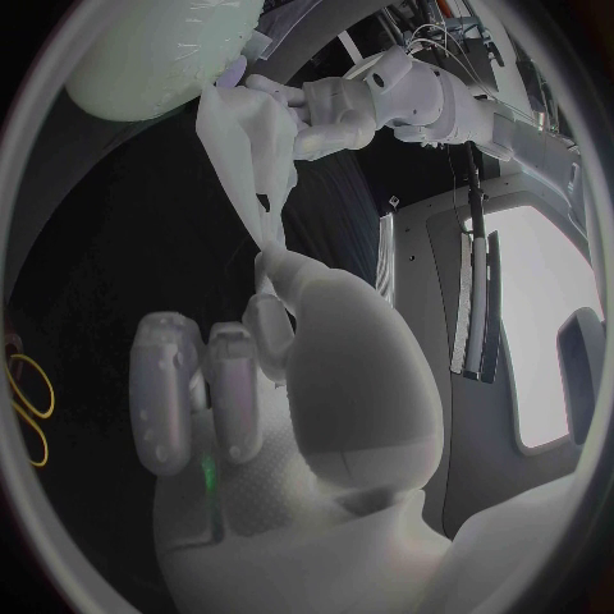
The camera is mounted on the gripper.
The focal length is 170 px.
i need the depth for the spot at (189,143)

It's about 48.4 cm away.

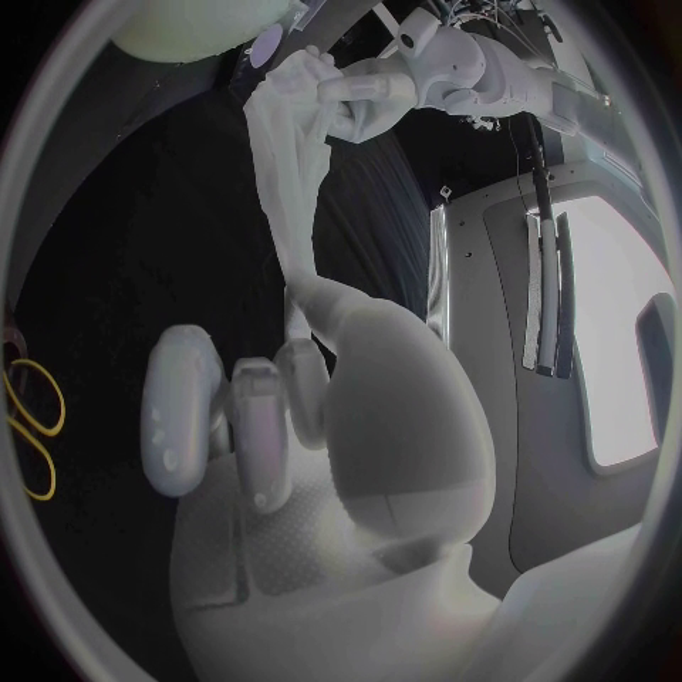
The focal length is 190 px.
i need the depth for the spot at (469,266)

It's about 161.6 cm away.

